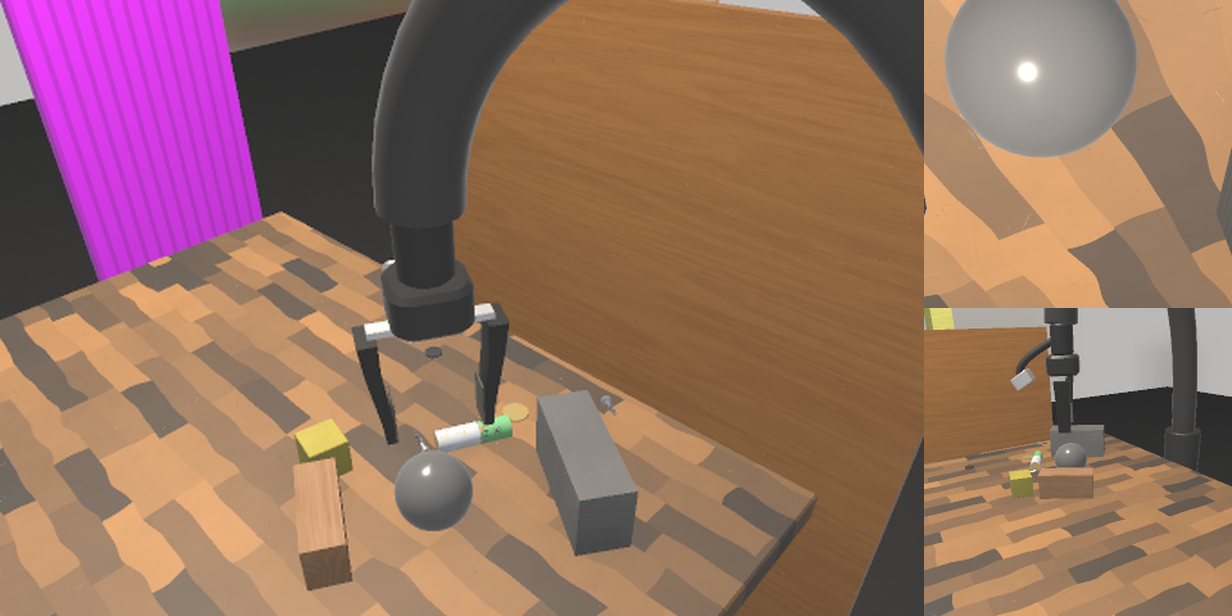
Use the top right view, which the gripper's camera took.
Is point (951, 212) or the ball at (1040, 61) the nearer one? the ball at (1040, 61)
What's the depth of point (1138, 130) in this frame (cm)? approx. 21.4 cm
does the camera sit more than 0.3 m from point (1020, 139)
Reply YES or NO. NO
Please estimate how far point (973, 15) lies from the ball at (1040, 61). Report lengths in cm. approx. 2.6 cm
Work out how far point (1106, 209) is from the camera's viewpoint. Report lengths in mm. approx. 244 mm
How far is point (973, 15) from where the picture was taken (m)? approx. 0.133 m
